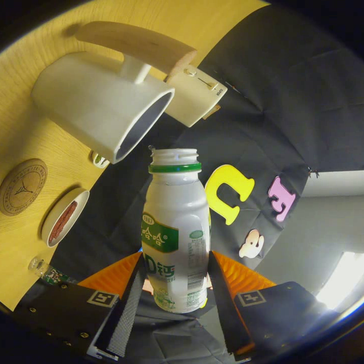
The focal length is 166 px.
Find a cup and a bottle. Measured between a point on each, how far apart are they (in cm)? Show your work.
Cup: pixel (99, 103), depth ≈ 7.9 cm
Bottle: pixel (175, 227), depth ≈ 10.2 cm
Difference across the image ≈ 9.8 cm
Depth difference = 10.2 - 7.9 = 2.3 cm
Straight-line distance = √(difference across the image² + depth difference²) = √(9.8² + 2.3²) = 10.1 cm
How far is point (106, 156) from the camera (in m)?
0.107
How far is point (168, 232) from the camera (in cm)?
10.3
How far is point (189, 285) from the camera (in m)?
0.114
